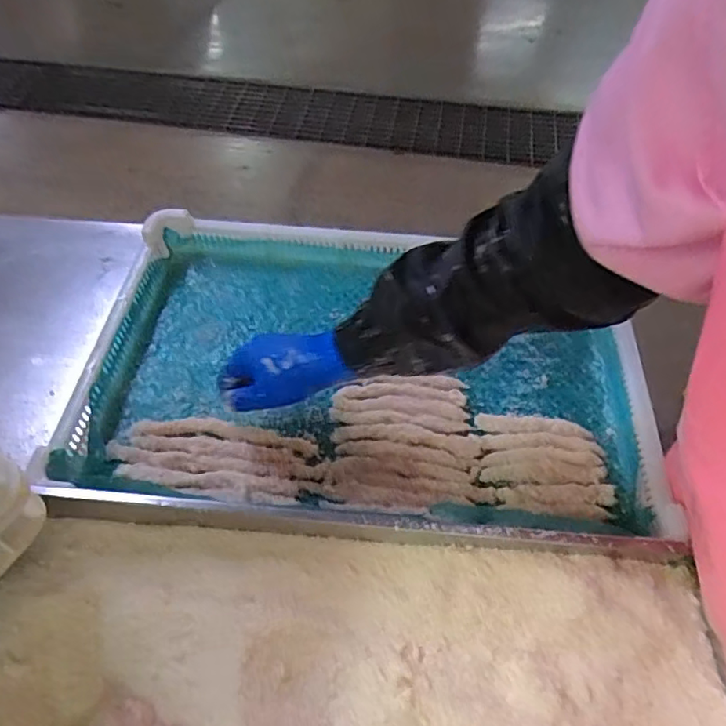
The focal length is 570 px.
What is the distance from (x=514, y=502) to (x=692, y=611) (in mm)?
163

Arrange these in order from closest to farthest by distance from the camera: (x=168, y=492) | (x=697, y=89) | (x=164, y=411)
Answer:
(x=697, y=89)
(x=168, y=492)
(x=164, y=411)

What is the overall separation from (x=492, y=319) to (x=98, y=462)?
1.349 feet

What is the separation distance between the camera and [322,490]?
556mm

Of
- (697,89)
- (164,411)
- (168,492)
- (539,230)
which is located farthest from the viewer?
(164,411)

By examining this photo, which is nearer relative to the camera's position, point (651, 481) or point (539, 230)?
point (539, 230)

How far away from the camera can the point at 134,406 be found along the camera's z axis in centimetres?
61.9

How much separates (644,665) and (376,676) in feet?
0.688

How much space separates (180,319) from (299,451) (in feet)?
0.789

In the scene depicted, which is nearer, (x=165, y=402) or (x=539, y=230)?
(x=539, y=230)

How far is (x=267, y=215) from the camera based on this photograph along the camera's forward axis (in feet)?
8.816

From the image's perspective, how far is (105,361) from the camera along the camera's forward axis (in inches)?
24.58

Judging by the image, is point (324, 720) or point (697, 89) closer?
point (697, 89)

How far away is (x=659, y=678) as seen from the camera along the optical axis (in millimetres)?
431

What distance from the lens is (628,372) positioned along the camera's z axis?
610mm

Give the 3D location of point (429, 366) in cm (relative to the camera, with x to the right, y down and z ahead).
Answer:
(5.7, 0.3, 49.1)

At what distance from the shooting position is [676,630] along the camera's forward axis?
0.446 m

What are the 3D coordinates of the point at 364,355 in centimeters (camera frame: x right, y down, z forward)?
(0.2, -0.6, 48.3)

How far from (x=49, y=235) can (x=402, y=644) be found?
0.718 meters

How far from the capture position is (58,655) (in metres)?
0.467

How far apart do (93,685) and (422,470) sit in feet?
1.103

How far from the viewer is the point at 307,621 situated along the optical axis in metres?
0.481

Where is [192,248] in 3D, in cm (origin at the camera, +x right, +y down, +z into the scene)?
(-22.5, -15.1, 74.8)
